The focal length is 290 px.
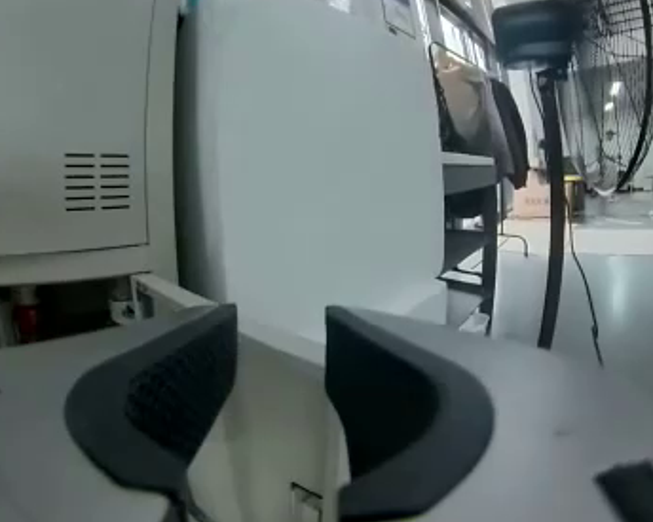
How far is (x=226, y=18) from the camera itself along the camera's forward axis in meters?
0.221

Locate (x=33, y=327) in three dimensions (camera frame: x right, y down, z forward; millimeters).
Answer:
(-519, 170, 385)

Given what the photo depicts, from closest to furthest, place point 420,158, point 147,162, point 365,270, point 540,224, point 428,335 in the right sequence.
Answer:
point 428,335 < point 147,162 < point 365,270 < point 420,158 < point 540,224

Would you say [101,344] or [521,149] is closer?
[101,344]

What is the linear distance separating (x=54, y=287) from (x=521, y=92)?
4917mm

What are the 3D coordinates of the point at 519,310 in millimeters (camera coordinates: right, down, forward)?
(1131, 346, 1637)

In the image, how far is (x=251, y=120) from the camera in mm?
274

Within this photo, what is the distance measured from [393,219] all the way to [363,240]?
8.2 cm

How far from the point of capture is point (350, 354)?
0.353 ft

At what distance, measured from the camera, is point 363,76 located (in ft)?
1.229

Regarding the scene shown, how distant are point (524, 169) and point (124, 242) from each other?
7.104 ft

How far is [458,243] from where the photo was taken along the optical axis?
1.141m

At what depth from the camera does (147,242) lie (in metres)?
0.278

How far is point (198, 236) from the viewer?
301 mm

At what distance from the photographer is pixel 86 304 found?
54.2 cm

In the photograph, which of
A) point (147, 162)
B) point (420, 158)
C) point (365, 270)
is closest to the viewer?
point (147, 162)

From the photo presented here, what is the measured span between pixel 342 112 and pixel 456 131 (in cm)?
146.4

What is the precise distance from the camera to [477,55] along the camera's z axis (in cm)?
289.4

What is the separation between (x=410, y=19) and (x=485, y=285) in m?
1.494

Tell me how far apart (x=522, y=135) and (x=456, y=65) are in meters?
0.699

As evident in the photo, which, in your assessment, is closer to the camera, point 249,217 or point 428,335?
point 428,335

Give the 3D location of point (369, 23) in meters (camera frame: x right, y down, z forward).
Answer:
(0.087, -0.381, 0.364)

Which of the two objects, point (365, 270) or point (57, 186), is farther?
point (365, 270)
